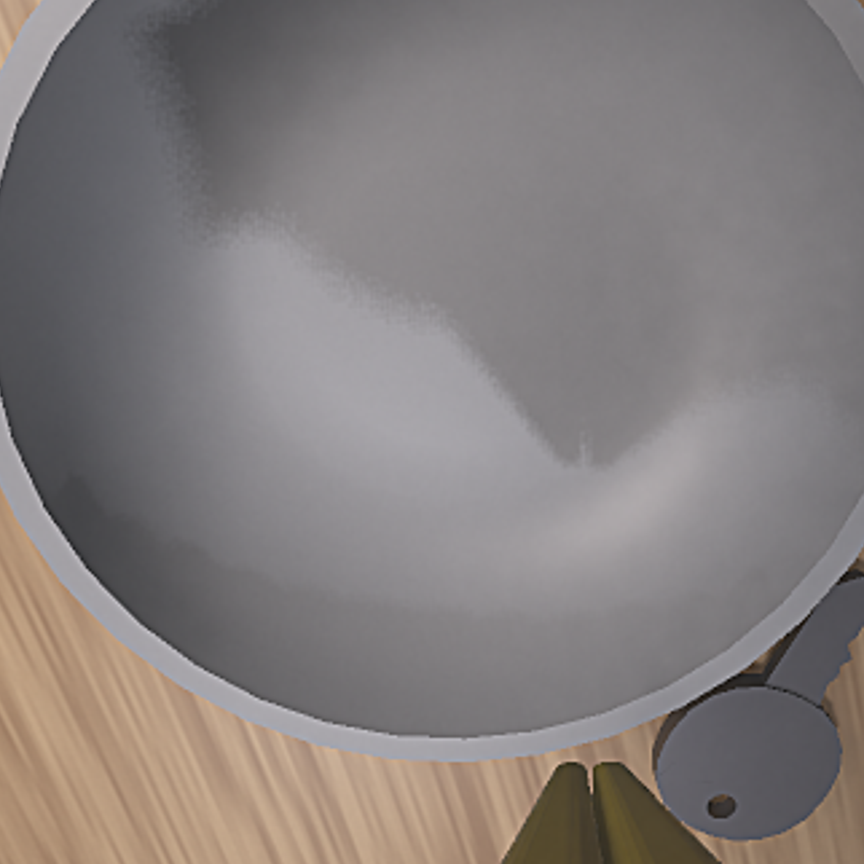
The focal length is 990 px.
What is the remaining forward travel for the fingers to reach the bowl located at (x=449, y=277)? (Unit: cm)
3.5 centimeters.
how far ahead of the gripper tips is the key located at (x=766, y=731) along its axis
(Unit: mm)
37 millimeters.
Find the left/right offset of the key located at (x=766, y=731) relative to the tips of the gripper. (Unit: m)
0.028 meters right.
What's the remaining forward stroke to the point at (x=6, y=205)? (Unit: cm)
1.7 centimeters.
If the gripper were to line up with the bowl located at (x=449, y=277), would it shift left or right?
Left.
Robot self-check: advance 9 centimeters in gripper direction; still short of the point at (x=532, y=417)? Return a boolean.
False
